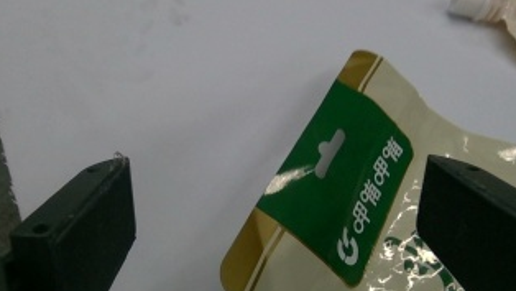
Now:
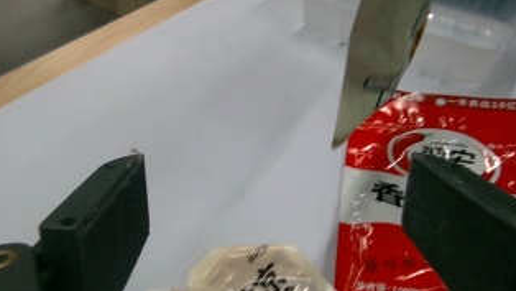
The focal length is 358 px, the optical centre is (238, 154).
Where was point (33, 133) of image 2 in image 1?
out of view
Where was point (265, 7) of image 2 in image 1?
out of view
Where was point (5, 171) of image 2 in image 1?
out of view
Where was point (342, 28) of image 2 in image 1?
out of view
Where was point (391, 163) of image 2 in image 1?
out of view
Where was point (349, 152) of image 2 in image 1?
out of view
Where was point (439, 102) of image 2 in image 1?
out of view
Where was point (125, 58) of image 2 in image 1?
out of view
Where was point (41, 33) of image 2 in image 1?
out of view
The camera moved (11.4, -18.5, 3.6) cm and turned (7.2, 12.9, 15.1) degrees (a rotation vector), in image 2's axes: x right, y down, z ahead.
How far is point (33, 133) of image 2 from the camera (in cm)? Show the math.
In image 1: out of view, so can't triangulate
Depth ≈ 33.5 cm
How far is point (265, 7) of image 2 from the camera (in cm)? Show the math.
In image 1: out of view, so can't triangulate
Depth ≈ 49.7 cm
